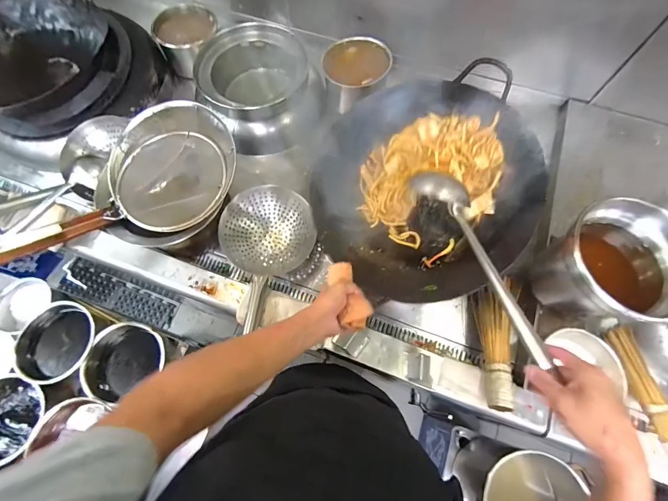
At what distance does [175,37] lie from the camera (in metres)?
0.978

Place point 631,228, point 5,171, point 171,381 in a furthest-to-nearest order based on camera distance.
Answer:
1. point 5,171
2. point 631,228
3. point 171,381

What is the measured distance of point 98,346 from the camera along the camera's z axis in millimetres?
662

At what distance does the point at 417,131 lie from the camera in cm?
70.2

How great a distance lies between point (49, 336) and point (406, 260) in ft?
2.535

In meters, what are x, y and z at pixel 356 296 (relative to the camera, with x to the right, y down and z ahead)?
(0.042, 0.085, 0.606)

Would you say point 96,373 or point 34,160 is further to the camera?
point 34,160

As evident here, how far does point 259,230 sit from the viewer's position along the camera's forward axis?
845 millimetres

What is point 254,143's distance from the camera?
0.996 m

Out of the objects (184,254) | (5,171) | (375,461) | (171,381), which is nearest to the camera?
(171,381)

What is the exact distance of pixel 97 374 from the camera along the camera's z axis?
0.662 m

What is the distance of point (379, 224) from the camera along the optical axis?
725mm

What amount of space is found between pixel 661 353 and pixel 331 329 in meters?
0.758

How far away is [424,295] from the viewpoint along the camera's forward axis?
0.651 meters

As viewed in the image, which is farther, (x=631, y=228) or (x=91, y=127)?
(x=91, y=127)

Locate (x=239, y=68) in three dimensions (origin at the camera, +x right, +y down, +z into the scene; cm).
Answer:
(-27.7, -53.5, 97.3)

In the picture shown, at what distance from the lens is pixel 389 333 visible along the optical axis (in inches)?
31.25

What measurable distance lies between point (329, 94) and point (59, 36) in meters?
0.765

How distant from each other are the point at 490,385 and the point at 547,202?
49.7cm

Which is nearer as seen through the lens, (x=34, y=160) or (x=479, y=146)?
(x=479, y=146)

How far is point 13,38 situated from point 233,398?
3.669ft

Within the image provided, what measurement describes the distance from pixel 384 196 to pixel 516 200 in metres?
0.256

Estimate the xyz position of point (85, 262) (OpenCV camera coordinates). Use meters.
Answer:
(-1.121, 0.055, 1.477)
